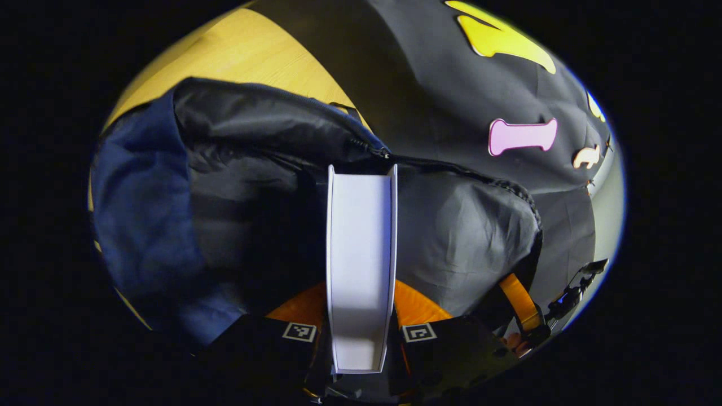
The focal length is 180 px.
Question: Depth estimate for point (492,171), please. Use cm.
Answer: 52.3 centimeters.

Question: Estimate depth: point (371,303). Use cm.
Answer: 9.4 centimeters.

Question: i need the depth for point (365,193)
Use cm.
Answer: 10.5 centimeters.

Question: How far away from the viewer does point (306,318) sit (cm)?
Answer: 7.5 centimeters.

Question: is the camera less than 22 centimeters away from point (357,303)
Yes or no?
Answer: Yes.

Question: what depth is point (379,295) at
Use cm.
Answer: 9.4 centimeters.

